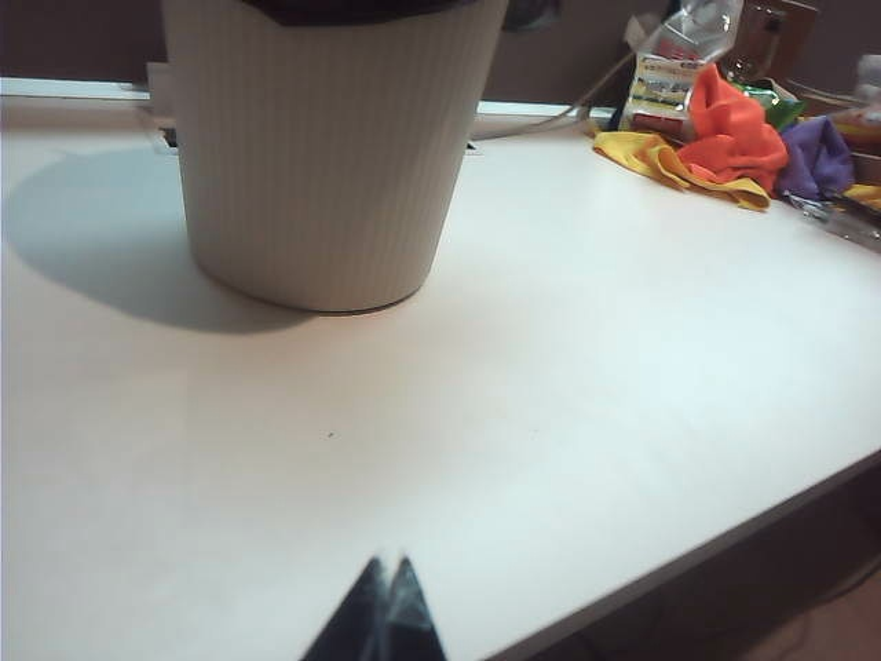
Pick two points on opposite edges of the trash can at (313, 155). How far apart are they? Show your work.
Real span ≈ 18.7 cm
Edge pixels: (181, 155), (463, 155)
Apparent span = 463 - 181 = 282 px
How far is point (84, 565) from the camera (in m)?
0.262
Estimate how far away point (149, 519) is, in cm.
28.5
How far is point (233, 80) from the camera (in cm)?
35.0
